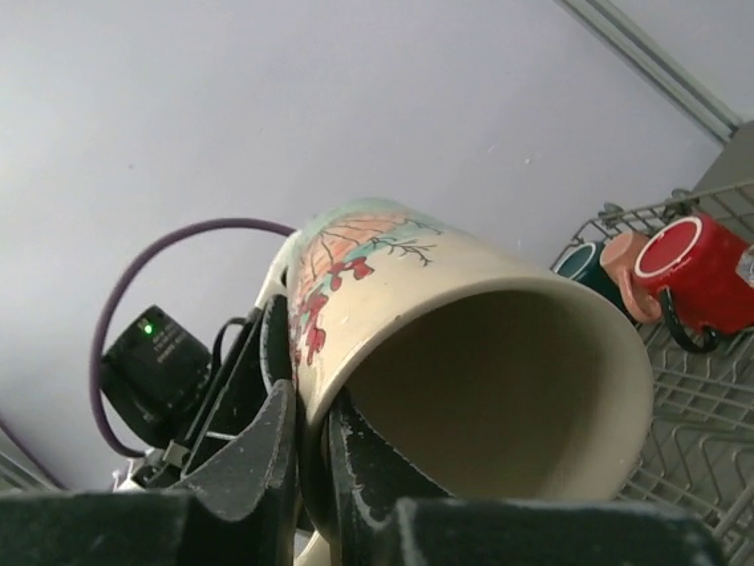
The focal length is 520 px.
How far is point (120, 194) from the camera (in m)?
0.717
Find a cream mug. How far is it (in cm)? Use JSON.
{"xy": [505, 377], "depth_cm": 18.9}
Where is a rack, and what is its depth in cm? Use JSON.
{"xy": [696, 461], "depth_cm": 42.8}
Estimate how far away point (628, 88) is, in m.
0.750
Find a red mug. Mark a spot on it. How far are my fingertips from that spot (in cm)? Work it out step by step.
Where the fingertips would meet: at (316, 393), depth ≈ 14.9 cm
Red mug: at (688, 266), depth ≈ 45.0 cm
Forward = object depth - fingertip depth = 45.0 - 14.9 = 30.1 cm
Right of the fingertips ≈ 31.8 cm
Down from the fingertips ≈ -7.0 cm
Distance = √(forward² + right² + down²) = √(30.1² + 31.8² + (-7.0)²) = 44.3 cm
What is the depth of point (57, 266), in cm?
72.0
